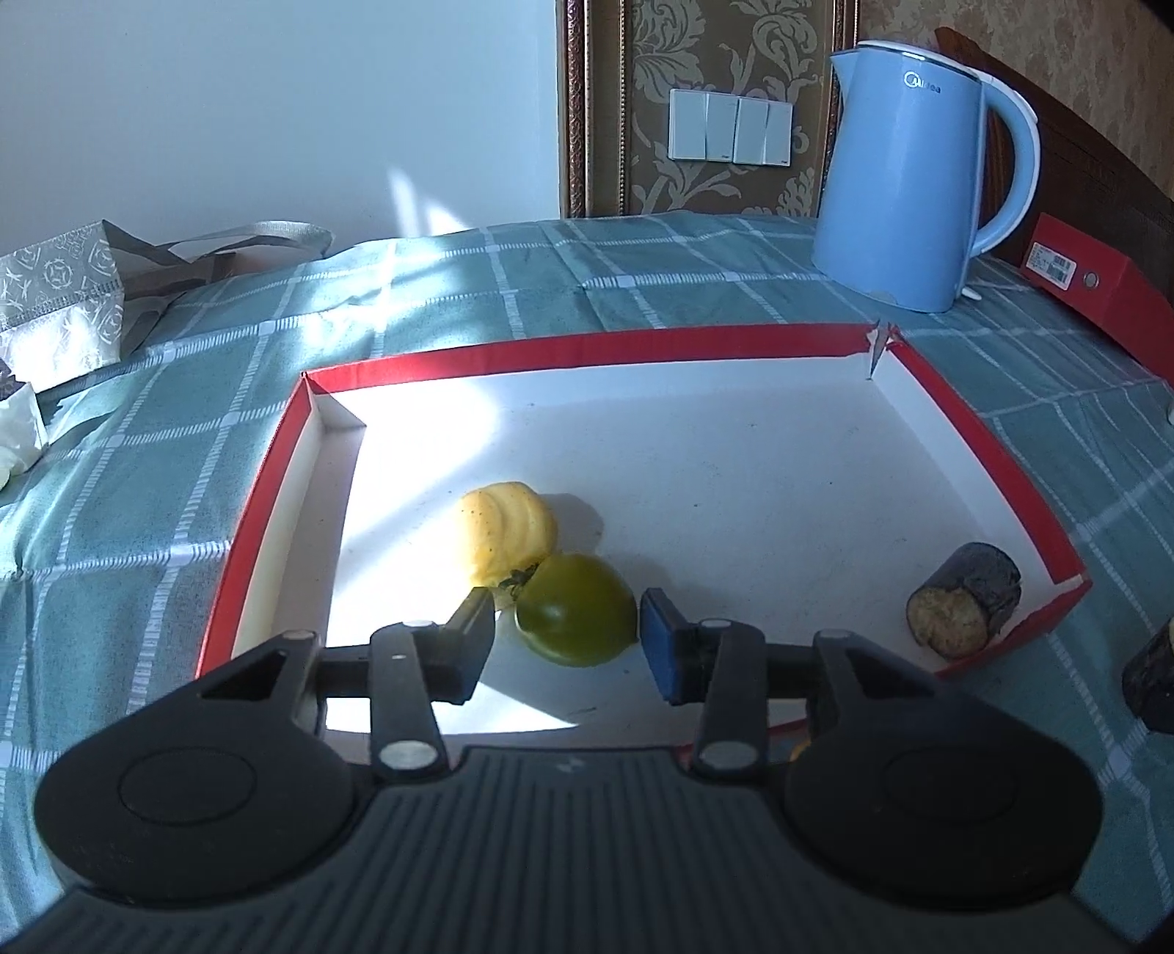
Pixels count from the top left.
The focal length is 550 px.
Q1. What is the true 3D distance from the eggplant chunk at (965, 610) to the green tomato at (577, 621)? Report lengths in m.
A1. My estimate is 0.127 meters.

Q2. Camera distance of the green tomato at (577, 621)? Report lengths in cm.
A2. About 14.0 centimeters from the camera.

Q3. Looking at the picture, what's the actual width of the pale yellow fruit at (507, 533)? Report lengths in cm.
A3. roughly 3.1 centimeters

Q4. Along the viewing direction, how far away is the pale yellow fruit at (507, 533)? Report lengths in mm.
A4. I'd estimate 172 millimeters.

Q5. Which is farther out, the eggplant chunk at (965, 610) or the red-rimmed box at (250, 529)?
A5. The red-rimmed box.

